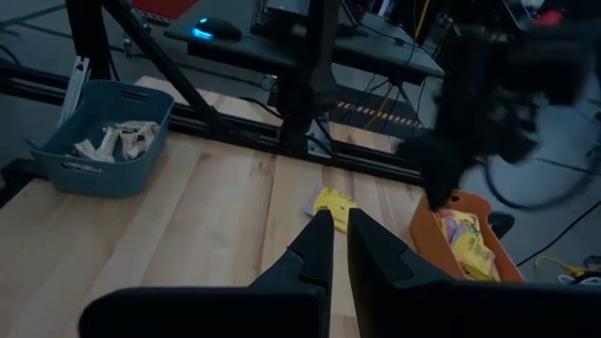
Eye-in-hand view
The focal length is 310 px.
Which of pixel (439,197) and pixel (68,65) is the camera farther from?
pixel (68,65)
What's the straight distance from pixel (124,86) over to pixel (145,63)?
92.3 in
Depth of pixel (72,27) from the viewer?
18.3 in
